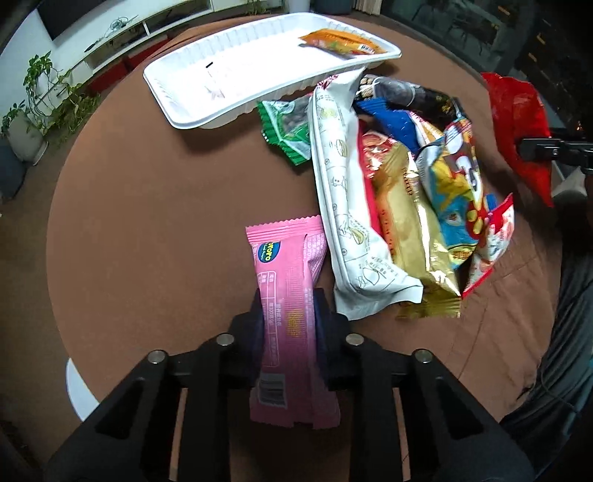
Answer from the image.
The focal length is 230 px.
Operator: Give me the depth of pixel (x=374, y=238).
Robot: It's roughly 4.4 in from the lens.
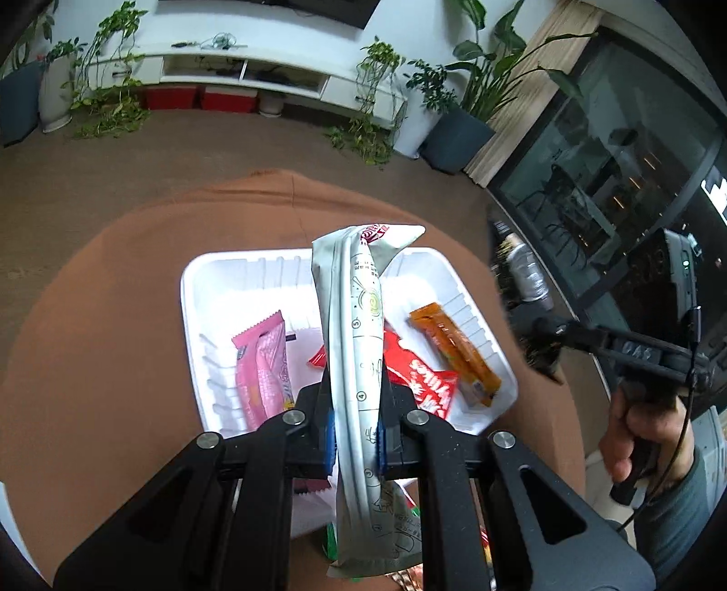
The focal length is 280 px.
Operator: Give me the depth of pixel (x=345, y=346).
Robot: It's roughly 3.8 in from the lens.
